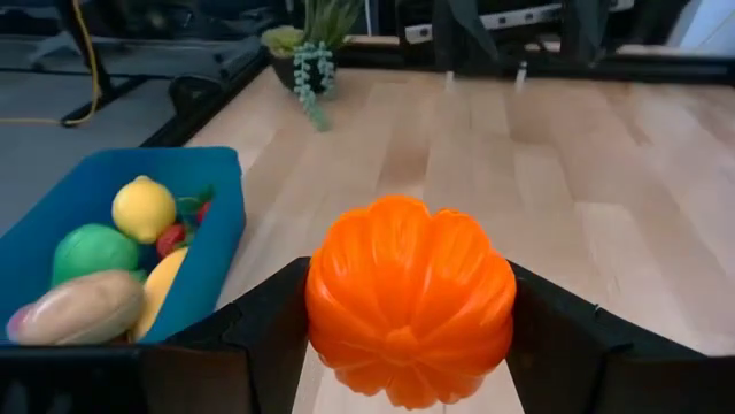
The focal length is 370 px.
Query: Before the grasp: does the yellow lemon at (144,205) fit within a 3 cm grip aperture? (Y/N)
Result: N
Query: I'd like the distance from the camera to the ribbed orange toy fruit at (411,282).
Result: 7.4 cm
